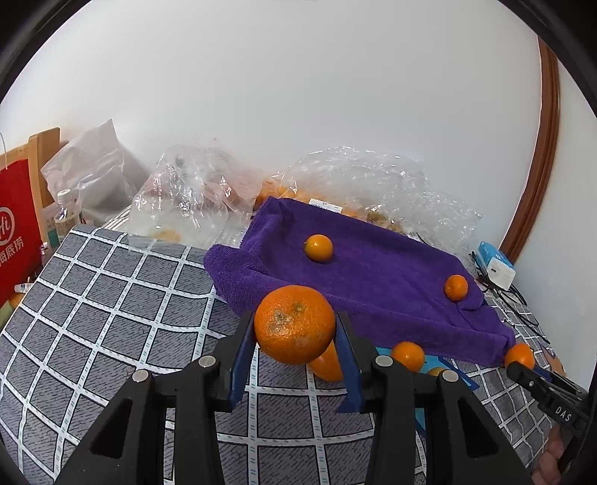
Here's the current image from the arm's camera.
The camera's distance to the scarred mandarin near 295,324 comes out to 3.9 inches.
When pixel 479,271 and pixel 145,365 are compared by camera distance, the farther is pixel 479,271.
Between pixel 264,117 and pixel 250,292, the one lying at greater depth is pixel 264,117.
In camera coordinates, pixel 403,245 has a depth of 13.9 inches.
